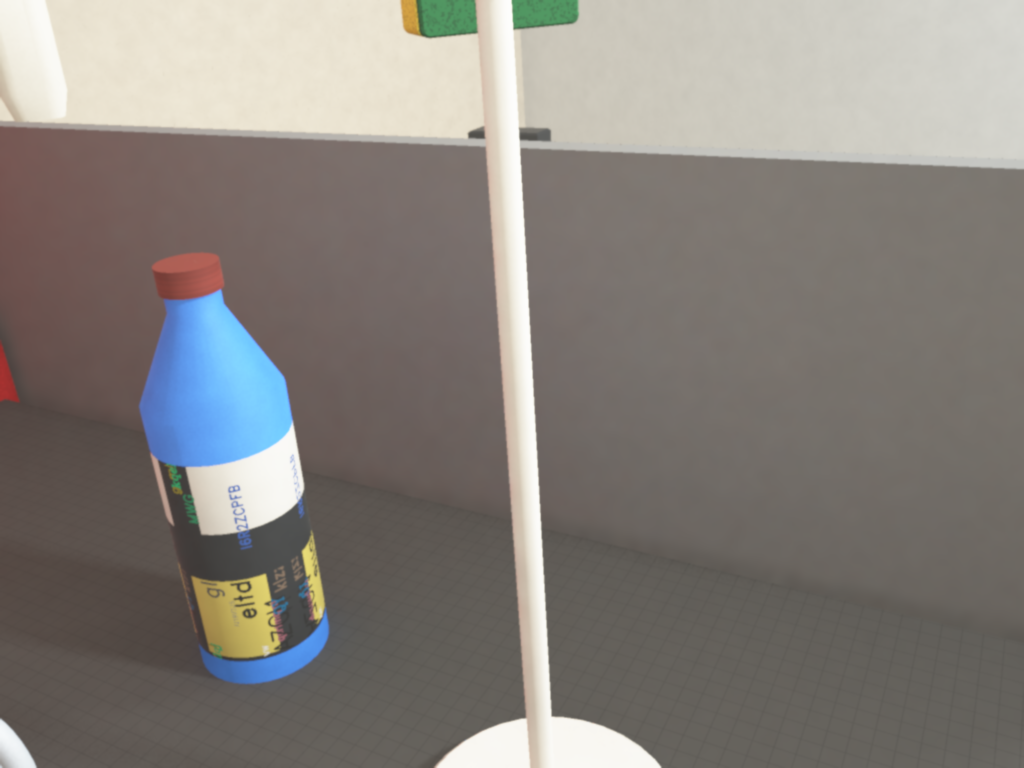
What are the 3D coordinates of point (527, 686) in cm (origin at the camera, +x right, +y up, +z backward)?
(0.6, -11.6, -36.4)

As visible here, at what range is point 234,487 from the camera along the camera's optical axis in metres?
0.452

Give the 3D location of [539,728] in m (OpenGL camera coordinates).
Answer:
(0.011, -0.135, -0.371)

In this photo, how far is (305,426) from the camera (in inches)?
28.02

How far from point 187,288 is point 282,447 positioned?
0.090 meters

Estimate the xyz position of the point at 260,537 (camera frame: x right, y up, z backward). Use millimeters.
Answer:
(-124, -76, -467)

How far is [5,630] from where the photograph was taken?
55.3cm

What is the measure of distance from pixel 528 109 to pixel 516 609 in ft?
12.873

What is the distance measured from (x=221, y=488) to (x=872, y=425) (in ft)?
1.099

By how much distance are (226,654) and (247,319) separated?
279 mm

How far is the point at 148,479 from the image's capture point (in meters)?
0.706

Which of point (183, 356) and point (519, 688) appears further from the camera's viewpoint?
point (519, 688)

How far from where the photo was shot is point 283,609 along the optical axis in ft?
1.604

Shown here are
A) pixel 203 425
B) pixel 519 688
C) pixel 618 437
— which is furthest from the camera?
pixel 618 437

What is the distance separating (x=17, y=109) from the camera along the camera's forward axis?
9.01 inches

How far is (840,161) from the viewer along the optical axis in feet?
1.500

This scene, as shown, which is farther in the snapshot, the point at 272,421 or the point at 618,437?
the point at 618,437

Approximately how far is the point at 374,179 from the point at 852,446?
12.77 inches

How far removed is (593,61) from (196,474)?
362.6 cm

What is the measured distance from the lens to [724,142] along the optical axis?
3.352m

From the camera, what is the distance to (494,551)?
23.43 inches

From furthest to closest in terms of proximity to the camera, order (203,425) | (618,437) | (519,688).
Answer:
(618,437) → (519,688) → (203,425)

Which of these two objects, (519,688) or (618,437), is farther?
(618,437)
